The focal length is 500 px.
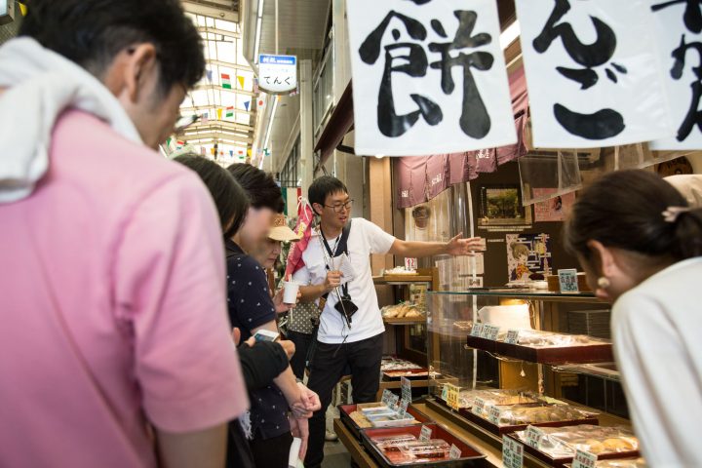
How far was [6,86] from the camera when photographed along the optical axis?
86 centimetres

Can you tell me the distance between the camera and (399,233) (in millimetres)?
7117

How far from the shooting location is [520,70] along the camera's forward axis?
4.02m

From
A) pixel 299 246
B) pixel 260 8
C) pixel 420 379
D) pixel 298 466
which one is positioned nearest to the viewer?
pixel 298 466

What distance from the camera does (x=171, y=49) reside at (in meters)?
0.96

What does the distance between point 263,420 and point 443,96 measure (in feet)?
4.44

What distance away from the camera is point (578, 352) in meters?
2.59

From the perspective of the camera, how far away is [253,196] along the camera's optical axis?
218 cm

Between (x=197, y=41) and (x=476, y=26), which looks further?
(x=476, y=26)

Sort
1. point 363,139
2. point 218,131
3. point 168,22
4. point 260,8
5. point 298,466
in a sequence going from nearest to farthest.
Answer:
point 168,22
point 363,139
point 298,466
point 260,8
point 218,131

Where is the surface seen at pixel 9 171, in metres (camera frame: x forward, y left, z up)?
(0.69, 0.47, 0.09)

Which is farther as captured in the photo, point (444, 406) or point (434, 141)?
point (444, 406)

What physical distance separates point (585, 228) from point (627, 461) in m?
1.31

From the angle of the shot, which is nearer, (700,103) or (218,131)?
(700,103)

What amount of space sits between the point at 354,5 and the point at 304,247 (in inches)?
106

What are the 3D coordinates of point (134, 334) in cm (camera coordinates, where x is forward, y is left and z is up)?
(77, 33, -15)

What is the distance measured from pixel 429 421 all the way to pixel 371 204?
4.38m

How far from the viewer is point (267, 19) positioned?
9.16 metres

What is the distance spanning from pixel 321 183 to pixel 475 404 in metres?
2.11

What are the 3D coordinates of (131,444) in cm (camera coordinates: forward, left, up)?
(79, 35, -33)

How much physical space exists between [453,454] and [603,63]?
6.32 ft

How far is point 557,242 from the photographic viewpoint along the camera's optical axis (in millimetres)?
7473

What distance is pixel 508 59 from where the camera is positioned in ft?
14.8
